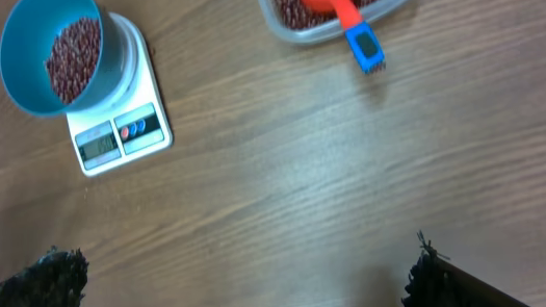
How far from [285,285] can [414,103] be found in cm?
26.0

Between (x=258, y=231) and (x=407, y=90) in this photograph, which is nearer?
(x=407, y=90)

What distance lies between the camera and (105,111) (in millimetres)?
461

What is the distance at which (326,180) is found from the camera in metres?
0.41

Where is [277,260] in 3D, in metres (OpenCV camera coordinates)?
(0.004, 0.131, 0.416)

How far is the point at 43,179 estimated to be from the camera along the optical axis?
1.688 feet

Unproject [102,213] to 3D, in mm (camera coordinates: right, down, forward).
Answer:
(-252, 89, 483)

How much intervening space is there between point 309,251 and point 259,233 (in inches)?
2.53

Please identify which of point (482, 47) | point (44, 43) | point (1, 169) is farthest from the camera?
point (1, 169)

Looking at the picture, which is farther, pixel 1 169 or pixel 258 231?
pixel 1 169

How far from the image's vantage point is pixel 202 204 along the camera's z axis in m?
0.44

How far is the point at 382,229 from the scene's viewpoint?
38.8cm

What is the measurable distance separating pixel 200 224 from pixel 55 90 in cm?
27.7

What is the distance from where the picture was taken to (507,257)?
1.170ft

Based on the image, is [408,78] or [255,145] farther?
[255,145]

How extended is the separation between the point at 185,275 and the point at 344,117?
11.44 inches

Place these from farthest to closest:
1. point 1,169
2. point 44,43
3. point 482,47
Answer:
point 1,169, point 44,43, point 482,47

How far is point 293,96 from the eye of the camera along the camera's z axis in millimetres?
419

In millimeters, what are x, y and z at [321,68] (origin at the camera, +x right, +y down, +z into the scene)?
(58, -103, 411)

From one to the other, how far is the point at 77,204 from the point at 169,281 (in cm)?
18.9

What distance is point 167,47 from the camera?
1.526 ft

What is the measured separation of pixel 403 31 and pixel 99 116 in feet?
1.35

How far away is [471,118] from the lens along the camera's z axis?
370 millimetres
